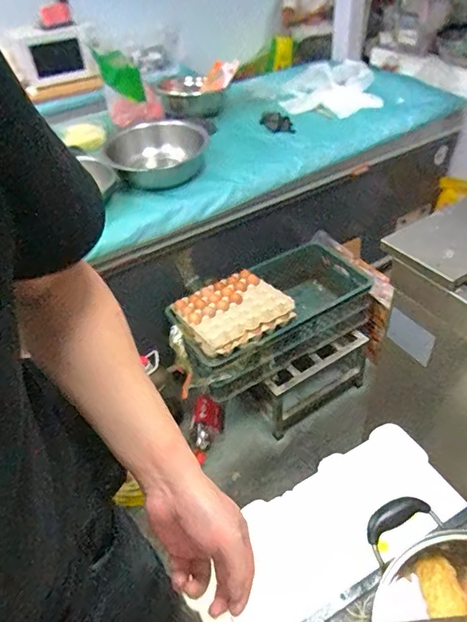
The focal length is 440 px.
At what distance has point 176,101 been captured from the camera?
1.87 m

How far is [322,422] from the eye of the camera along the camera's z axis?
1686 millimetres

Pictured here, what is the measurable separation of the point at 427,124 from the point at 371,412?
1.18 meters

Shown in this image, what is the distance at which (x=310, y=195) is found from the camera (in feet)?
5.79

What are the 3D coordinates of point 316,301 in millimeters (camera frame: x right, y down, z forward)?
(329, -39, 1765)

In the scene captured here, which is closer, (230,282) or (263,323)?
(263,323)

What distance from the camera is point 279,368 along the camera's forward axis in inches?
58.55

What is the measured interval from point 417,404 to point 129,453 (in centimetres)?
151.5

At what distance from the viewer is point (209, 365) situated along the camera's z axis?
52.98 inches

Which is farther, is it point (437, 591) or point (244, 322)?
point (244, 322)

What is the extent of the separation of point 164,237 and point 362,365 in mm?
937

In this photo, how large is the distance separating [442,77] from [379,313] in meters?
1.31

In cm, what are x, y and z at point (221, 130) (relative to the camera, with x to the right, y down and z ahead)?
(-5.1, -75.3, 185.6)

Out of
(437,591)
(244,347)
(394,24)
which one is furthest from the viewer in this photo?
(394,24)

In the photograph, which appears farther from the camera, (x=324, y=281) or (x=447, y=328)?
(x=324, y=281)

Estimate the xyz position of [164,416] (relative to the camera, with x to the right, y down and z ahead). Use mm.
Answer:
(-68, 103, 433)

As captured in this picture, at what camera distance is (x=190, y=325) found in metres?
1.37

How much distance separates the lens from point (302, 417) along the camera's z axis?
66.63 inches

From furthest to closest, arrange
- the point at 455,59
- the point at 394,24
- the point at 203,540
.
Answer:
the point at 394,24 → the point at 455,59 → the point at 203,540

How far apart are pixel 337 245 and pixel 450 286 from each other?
3.296 ft

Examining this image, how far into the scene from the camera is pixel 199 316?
54.83 inches

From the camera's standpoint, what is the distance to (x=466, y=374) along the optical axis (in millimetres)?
805

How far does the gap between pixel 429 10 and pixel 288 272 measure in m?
1.47
